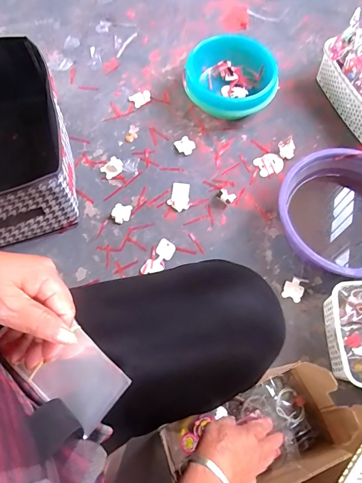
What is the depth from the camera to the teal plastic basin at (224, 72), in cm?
92.4
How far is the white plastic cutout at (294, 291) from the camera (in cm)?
77.4
